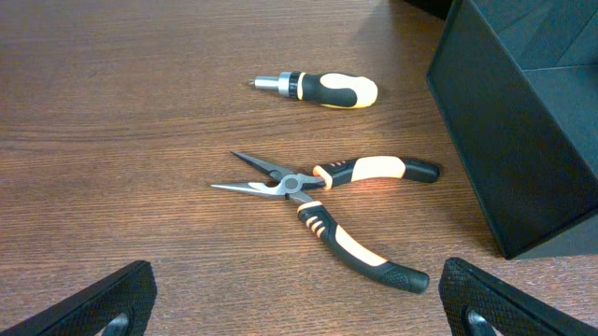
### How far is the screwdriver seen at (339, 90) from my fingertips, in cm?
18.8 centimeters

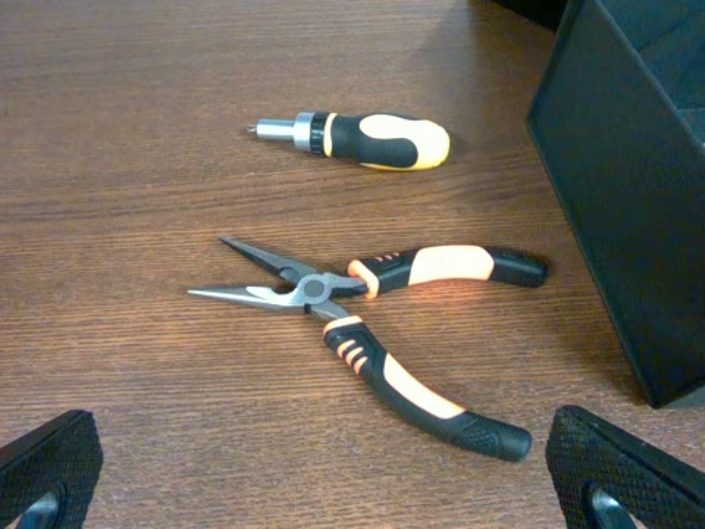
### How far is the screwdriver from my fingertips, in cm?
18.8 centimeters

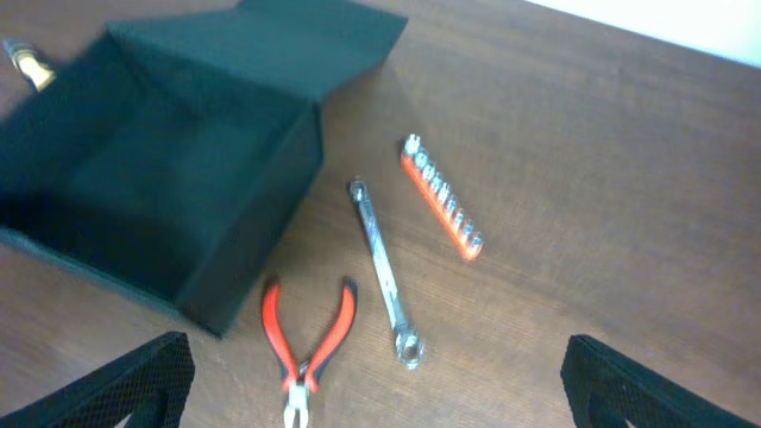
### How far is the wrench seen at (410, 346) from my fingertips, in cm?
20.7 centimeters

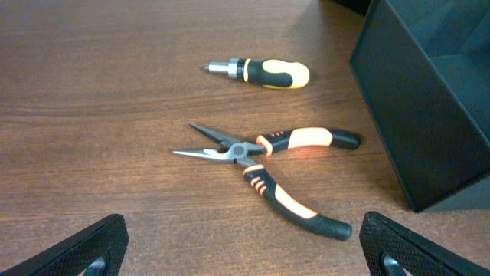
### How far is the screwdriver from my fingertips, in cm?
18.8 centimeters

